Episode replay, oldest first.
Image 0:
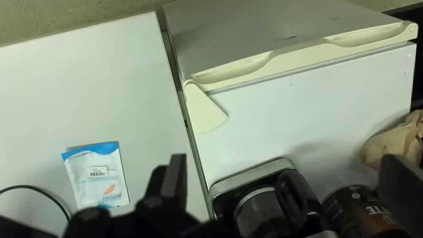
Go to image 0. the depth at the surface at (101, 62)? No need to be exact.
About 0.79 m

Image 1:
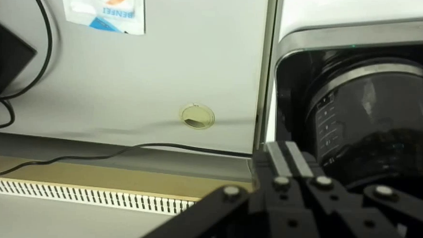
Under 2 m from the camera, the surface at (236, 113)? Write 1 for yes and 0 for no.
1

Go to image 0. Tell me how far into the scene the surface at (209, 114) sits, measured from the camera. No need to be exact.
About 0.71 m

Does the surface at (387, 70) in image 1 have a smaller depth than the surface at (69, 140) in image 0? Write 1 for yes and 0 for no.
1

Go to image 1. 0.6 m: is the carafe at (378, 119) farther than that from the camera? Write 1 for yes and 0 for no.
0

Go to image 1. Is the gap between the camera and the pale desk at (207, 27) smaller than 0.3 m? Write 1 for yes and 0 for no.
0

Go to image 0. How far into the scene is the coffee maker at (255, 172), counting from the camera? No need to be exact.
About 0.79 m

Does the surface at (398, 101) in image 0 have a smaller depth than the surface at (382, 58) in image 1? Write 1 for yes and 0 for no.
0

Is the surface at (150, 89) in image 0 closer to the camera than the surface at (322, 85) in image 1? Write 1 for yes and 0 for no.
0

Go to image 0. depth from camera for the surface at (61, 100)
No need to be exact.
About 0.82 m

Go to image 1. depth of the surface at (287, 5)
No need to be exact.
About 0.41 m

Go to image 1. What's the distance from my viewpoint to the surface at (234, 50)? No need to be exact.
About 0.62 m

